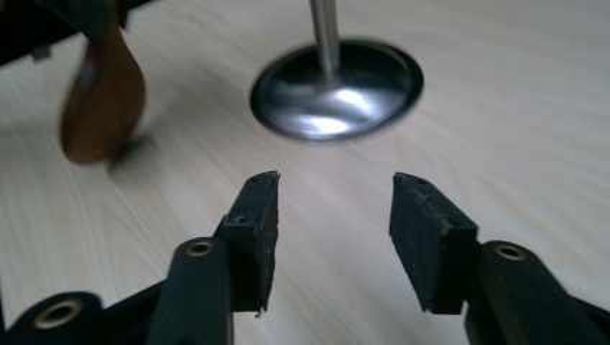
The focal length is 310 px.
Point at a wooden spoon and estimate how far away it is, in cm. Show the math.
Position in the image: (104, 104)
Edge pixels: (78, 75), (143, 99)
Apparent size = √((143 − 78)² + (99 − 75)²) = 69 px
Physical size ≈ 4.1 cm
Distance = focal length × physical size / apparent size = 310 × 4.1 / 69 = 18.4 cm
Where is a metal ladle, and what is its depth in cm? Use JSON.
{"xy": [327, 97], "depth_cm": 25.5}
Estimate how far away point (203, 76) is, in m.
0.316
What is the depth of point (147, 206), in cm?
21.6
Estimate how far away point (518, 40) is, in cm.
27.1
